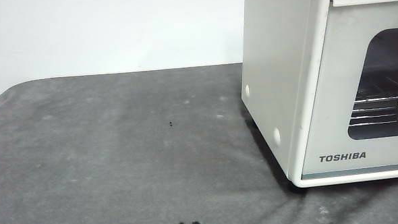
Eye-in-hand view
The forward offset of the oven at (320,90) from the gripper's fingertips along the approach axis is 116 mm.
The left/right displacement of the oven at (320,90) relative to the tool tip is 96 mm right.
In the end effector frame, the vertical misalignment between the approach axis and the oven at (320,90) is 39 mm up.
